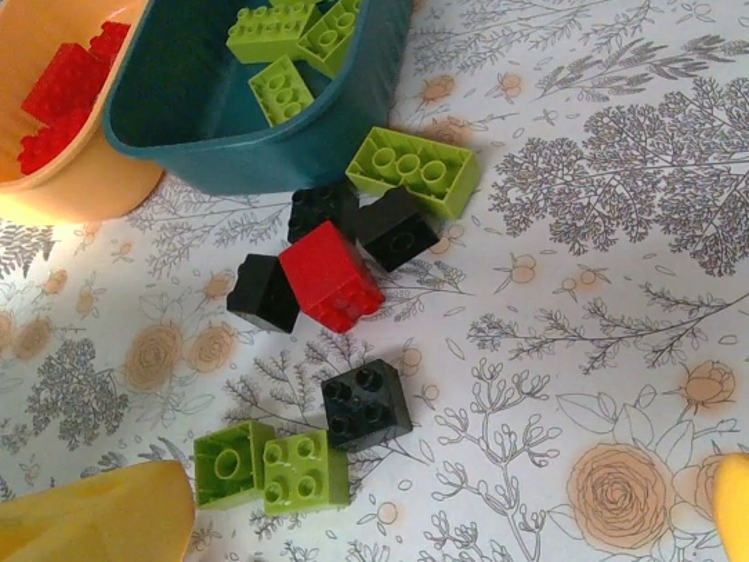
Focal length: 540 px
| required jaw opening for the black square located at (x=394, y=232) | 31mm. |
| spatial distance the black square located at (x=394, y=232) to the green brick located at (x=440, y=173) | 43mm. |
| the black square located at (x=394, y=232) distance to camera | 260mm. |
